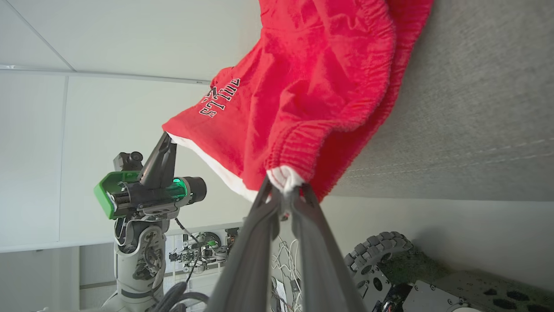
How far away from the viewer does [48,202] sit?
3.449 ft

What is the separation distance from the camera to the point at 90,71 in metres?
1.09

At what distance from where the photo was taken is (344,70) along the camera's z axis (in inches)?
5.01

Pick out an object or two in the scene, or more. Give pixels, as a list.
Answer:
- elastic band [285, 186]
- garment [314, 86]

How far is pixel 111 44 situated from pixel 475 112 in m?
1.25

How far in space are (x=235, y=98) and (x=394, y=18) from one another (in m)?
0.16

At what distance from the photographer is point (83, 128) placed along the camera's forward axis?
1.10 m

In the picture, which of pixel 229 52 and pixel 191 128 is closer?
pixel 191 128

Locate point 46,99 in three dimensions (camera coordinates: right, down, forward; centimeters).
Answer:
(-111.9, -27.5, 103.6)

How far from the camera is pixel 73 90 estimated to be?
3.536 ft

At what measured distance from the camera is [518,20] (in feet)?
0.26

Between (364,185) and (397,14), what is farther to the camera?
(364,185)

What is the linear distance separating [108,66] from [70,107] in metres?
0.28

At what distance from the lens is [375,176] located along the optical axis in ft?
0.65

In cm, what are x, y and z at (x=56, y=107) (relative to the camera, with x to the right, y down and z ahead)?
(-108.1, -24.0, 105.2)

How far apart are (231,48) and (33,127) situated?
1.03 meters

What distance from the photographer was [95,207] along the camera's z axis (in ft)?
3.67

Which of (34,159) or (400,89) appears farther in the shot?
(34,159)
